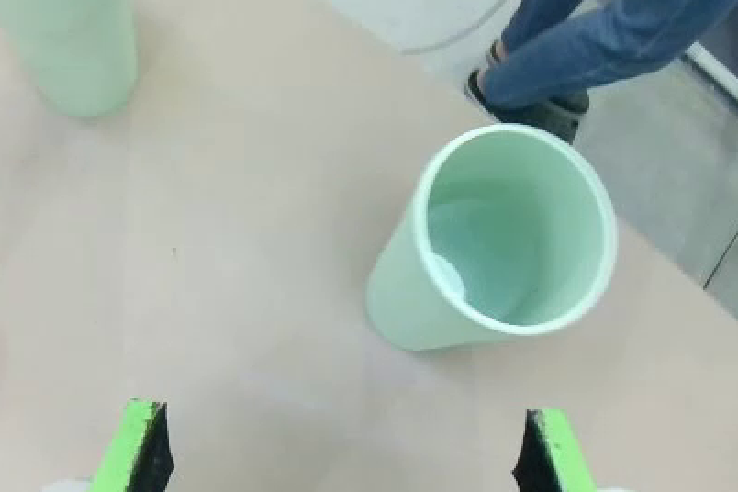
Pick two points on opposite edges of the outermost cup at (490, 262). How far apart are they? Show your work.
Real size ≈ 8.7 cm
Edge pixels: (473, 130), (501, 338)
Size in pixels = √((501 − 473)² + (338 − 130)²) = 210 px
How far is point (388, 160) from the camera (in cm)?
43.6
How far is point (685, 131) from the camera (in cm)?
156.8
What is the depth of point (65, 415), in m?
0.37
